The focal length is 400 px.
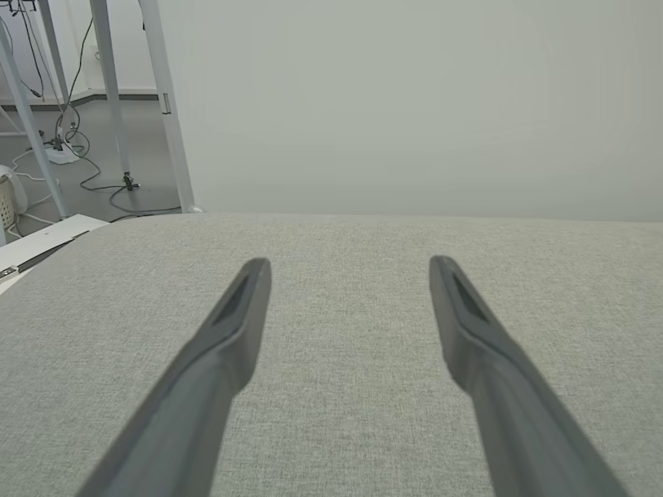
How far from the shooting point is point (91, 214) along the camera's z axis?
4.190ft

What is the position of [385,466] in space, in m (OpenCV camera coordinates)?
(0.028, 0.111, 0.202)

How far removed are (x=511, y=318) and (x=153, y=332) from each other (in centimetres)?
26.1

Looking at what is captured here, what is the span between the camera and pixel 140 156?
176.0 centimetres

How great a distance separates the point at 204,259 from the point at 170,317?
0.267ft

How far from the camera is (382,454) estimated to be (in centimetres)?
20.7

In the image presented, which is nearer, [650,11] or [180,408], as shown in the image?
[180,408]

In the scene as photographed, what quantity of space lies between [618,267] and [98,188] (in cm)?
158.6

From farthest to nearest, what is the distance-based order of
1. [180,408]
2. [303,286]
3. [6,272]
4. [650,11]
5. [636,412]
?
[6,272]
[650,11]
[303,286]
[636,412]
[180,408]

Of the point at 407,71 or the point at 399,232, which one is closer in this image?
the point at 399,232

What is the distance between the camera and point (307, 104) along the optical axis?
21.75 inches

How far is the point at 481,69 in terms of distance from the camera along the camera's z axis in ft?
1.735

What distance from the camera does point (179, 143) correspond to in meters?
0.585

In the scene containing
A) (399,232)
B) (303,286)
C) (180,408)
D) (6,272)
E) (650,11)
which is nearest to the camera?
(180,408)

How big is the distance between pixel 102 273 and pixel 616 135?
0.687 meters

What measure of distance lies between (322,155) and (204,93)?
184 millimetres

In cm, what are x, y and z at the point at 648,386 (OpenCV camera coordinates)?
(19.5, 8.5, 23.8)

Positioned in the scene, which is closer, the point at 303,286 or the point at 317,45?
the point at 303,286

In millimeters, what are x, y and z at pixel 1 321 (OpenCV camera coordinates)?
(-259, 58, 306)

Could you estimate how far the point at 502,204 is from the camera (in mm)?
623

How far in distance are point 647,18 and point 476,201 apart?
319 millimetres

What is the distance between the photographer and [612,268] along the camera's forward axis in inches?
13.62

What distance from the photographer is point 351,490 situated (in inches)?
7.60
